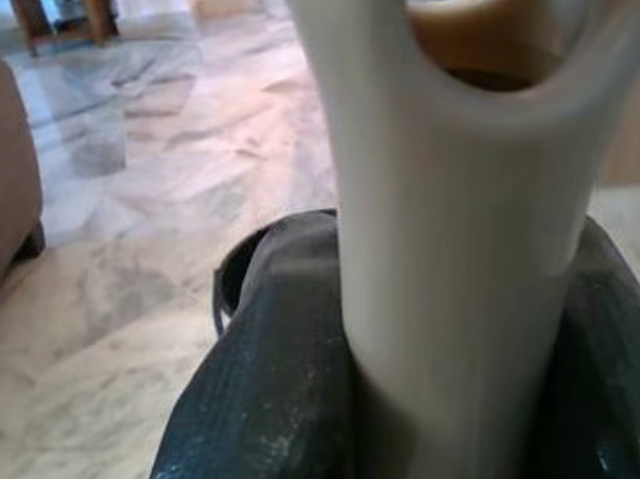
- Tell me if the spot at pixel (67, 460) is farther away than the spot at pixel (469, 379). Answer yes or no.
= Yes.
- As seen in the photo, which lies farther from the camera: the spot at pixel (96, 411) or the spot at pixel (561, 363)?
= spot at pixel (96, 411)
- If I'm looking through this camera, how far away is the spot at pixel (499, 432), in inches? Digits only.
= 2.8
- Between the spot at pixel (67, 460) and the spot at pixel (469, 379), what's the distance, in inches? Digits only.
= 48.5
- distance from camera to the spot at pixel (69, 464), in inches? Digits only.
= 46.2
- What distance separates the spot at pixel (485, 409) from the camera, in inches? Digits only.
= 2.6
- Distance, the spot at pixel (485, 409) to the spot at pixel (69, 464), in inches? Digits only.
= 48.2
